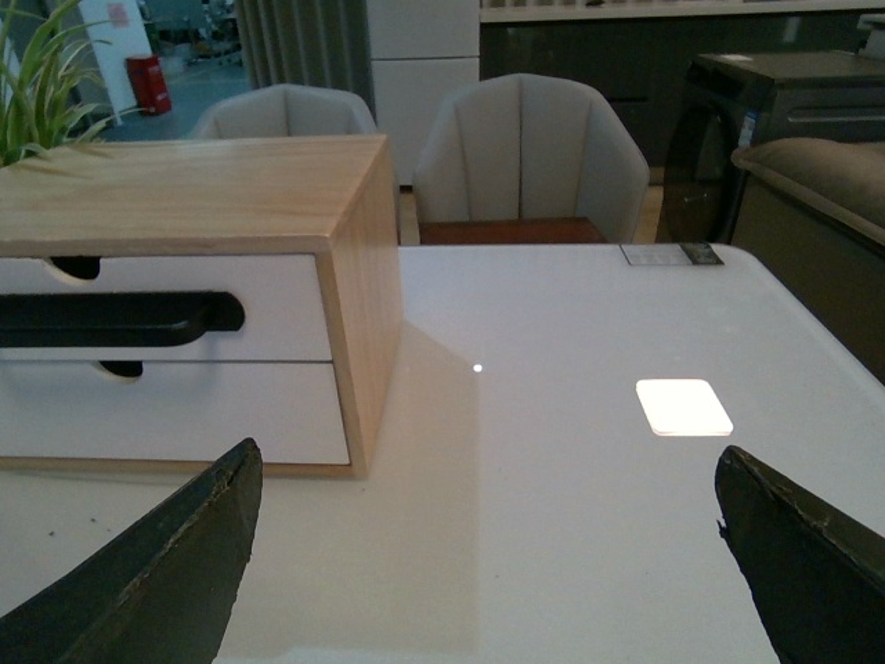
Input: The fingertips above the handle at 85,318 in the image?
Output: No.
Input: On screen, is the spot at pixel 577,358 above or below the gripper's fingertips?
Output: The spot at pixel 577,358 appears above the gripper's fingertips in the image.
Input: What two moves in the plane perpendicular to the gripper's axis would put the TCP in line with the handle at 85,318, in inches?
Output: The gripper should go 9.3 inches to the left and 3.6 inches down.
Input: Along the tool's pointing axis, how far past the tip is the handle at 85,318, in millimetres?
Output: Around 229 millimetres to go.
